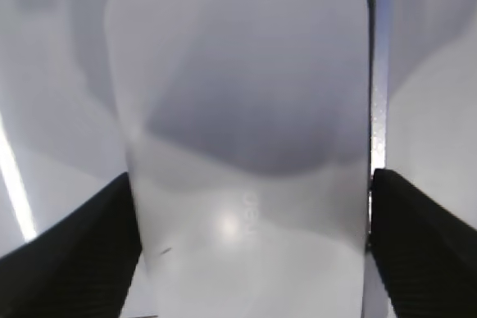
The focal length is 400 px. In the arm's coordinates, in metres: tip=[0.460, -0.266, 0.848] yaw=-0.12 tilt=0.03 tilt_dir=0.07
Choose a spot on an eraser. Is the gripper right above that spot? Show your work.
Eraser: pixel (243, 135)
Where the gripper would land: (256, 195)
Gap right in the image: about -0.004 m
Gap up in the image: about 0.026 m
Image right, in the arm's axes = (cos(yaw), sin(yaw)) = (cos(-0.12), sin(-0.12)) = (0.993, -0.120)
Image up, in the arm's axes = (-sin(yaw), cos(yaw)) = (0.120, 0.993)
Move = gap right * image right + gap up * image up = -0.004 * (0.993, -0.120) + 0.026 * (0.120, 0.993) = (-0.001, 0.026) m
New position = tip + move = (0.460, -0.266) + (-0.001, 0.026) = (0.459, -0.240) m
Length of the move = sqrt((-0.001)^2 + 0.026^2) = 0.026 m
Lined up (within 0.02 m)? 0.026 >= 0.02, so no
